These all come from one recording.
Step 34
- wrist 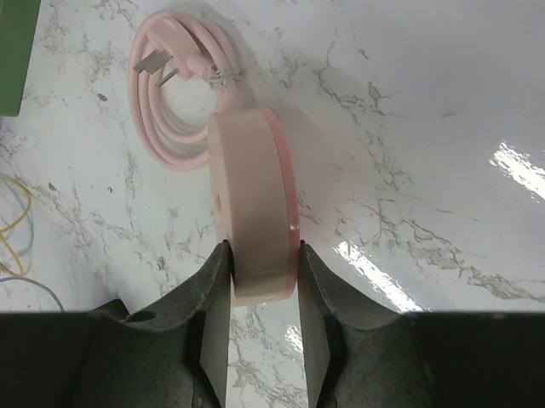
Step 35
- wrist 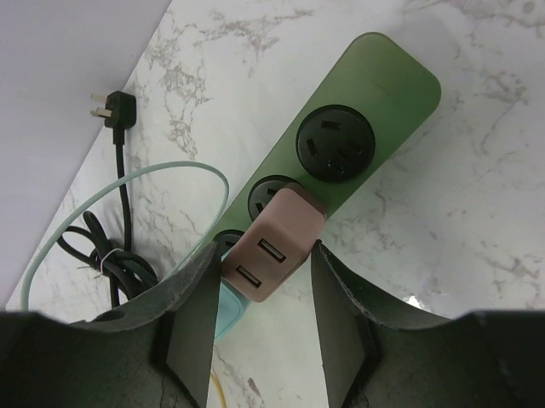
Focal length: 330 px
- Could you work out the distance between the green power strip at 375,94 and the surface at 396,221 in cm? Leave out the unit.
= 7.0
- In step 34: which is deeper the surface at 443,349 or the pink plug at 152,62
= pink plug at 152,62
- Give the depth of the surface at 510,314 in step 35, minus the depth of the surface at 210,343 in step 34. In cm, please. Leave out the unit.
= -4.0
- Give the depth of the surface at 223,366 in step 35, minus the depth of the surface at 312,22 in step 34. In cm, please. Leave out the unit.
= 7.9
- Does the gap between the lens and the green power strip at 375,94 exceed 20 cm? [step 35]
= no
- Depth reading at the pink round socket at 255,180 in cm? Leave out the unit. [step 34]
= 13.6
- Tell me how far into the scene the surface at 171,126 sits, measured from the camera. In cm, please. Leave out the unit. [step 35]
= 30.2
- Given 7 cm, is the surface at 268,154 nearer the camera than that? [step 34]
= no
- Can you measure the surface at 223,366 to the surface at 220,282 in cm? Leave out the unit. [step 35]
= 16.0
